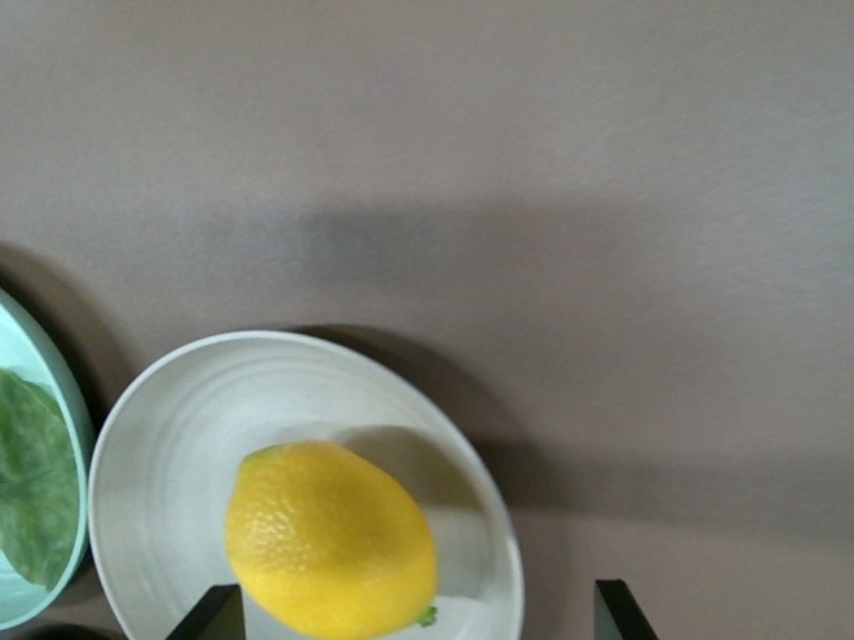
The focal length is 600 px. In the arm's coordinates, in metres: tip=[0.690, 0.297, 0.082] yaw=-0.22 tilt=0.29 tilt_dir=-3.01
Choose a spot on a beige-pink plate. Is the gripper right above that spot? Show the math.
Beige-pink plate: pixel (162, 464)
Going straight down, the gripper lands at: (478, 491)
Error right in the picture ≈ -0.144 m
Error up in the picture ≈ -0.002 m
Picture right, in the arm's axes = (cos(yaw), sin(yaw)) = (cos(-0.22), sin(-0.22)) = (0.976, -0.218)
Picture up, in the arm's axes = (-sin(yaw), cos(yaw)) = (0.218, 0.976)
Move = error right · picture right + error up · picture up = -0.144 · (0.976, -0.218) + (-0.002) · (0.218, 0.976) = (-0.141, 0.029) m
New position = tip + move = (0.690, 0.297) + (-0.141, 0.029) = (0.549, 0.326) m
Length of the move = √((-0.141)² + 0.029²) = 0.144 m
Lined up (within 0.02 m)? 0.144 ≥ 0.02, so no
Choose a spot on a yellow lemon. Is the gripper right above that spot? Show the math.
Yellow lemon: pixel (329, 538)
Going straight down, the gripper lands at: (478, 491)
Error right in the picture ≈ -0.039 m
Error up in the picture ≈ 0.000 m
Picture right, in the arm's axes = (cos(yaw), sin(yaw)) = (cos(-0.22), sin(-0.22)) = (0.976, -0.218)
Picture up, in the arm's axes = (-sin(yaw), cos(yaw)) = (0.218, 0.976)
Move = error right · picture right + error up · picture up = -0.039 · (0.976, -0.218) + 0.000 · (0.218, 0.976) = (-0.038, 0.009) m
New position = tip + move = (0.690, 0.297) + (-0.038, 0.009) = (0.652, 0.306) m
Length of the move = √((-0.038)² + 0.009²) = 0.039 m
Lined up (within 0.02 m)? 0.039 ≥ 0.02, so no
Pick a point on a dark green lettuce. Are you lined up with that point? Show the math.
Dark green lettuce: pixel (16, 464)
Going straight down, the gripper lands at: (478, 491)
Error right in the picture ≈ -0.246 m
Error up in the picture ≈ -0.016 m, after correcting for the viewing angle (in raw pixels, the point is above the landing spot)
Picture right, in the arm's axes = (cos(yaw), sin(yaw)) = (cos(-0.22), sin(-0.22)) = (0.976, -0.218)
Picture up, in the arm's axes = (-sin(yaw), cos(yaw)) = (0.218, 0.976)
Move = error right · picture right + error up · picture up = -0.246 · (0.976, -0.218) + (-0.016) · (0.218, 0.976) = (-0.244, 0.038) m
New position = tip + move = (0.690, 0.297) + (-0.244, 0.038) = (0.446, 0.335) m
Length of the move = √((-0.244)² + 0.038²) = 0.247 m
Lined up (within 0.02 m)? 0.247 ≥ 0.02, so no
